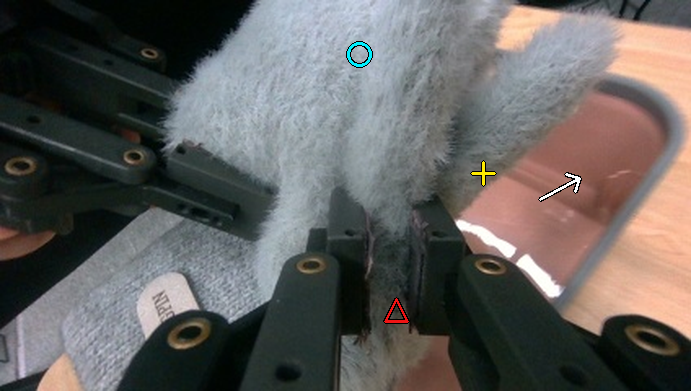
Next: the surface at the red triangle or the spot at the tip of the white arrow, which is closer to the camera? surface at the red triangle
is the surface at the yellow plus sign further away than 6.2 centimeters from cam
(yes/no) yes
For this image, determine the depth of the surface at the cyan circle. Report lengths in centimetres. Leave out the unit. 8.5
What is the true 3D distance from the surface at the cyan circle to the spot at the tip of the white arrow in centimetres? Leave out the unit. 22.7
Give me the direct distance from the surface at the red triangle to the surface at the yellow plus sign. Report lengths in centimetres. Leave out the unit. 4.3
